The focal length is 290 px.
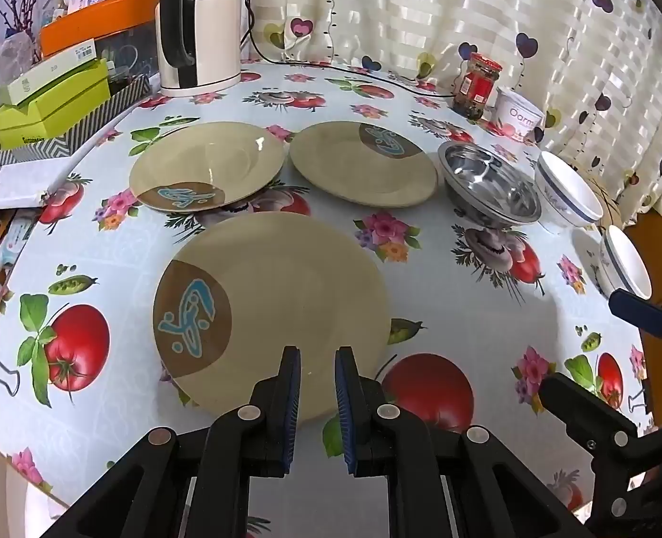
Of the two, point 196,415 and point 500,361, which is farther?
point 500,361

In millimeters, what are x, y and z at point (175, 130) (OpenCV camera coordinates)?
(-193, -178, 302)

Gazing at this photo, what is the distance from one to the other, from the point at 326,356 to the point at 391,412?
98 mm

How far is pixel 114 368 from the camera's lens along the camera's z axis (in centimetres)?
14.2

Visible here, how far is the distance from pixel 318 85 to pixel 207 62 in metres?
0.195

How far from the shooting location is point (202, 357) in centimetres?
15.2

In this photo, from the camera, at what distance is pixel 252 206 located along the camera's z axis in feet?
0.777

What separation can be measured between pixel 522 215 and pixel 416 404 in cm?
22.8

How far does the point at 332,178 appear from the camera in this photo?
0.258 m

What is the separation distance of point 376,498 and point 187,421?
0.383ft

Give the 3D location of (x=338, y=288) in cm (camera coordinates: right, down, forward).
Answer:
(0.5, 1.3, 19.6)

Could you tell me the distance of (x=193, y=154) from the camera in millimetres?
257

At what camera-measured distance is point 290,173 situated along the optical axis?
270mm

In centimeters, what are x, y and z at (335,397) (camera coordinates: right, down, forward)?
(0.3, 6.9, 14.6)

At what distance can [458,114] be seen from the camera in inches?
18.99

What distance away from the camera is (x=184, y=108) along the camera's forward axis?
0.339 metres

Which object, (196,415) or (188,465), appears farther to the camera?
(196,415)

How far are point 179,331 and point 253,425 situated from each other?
0.114 meters

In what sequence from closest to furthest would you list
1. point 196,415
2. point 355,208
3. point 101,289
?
1. point 196,415
2. point 101,289
3. point 355,208

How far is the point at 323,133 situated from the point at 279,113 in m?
0.096

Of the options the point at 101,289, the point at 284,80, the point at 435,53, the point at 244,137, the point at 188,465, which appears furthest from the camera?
the point at 435,53

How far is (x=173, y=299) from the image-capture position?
0.166 m

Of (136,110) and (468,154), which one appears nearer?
(468,154)
